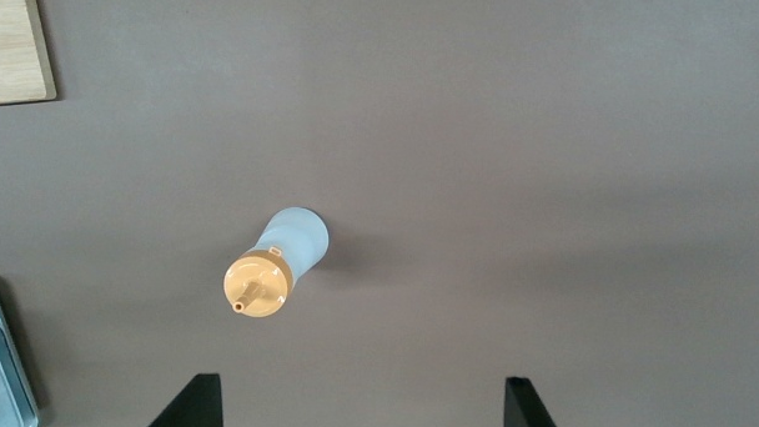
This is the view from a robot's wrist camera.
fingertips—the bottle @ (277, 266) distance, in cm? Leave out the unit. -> 24.8
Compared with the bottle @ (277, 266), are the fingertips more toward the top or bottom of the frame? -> bottom
